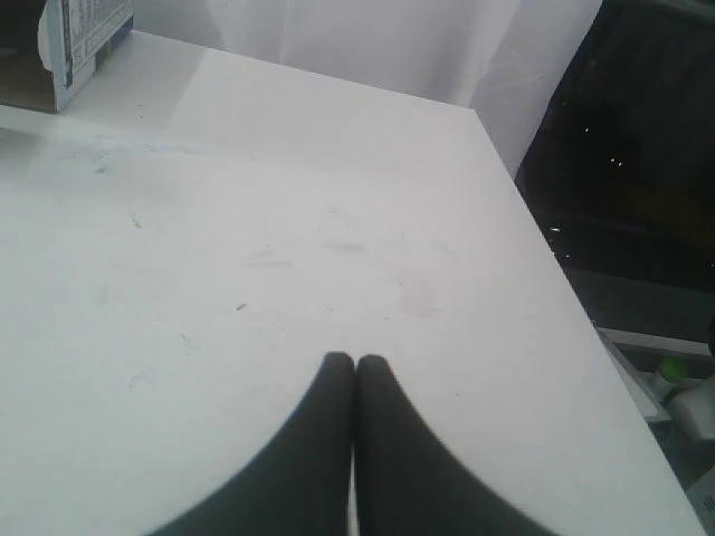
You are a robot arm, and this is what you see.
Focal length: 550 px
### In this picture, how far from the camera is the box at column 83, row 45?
The camera is 19.8in from the box at column 83, row 45.

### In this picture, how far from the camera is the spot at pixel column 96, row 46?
The camera is 21.3in from the spot at pixel column 96, row 46.

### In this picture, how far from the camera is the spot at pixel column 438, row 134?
The camera is 24.5in from the spot at pixel column 438, row 134.

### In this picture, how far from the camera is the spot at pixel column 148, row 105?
The camera is 20.9in from the spot at pixel column 148, row 105.

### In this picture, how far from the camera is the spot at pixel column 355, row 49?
The camera is 28.1in from the spot at pixel column 355, row 49.

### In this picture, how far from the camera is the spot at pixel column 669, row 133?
The camera is 47.8in from the spot at pixel column 669, row 133.

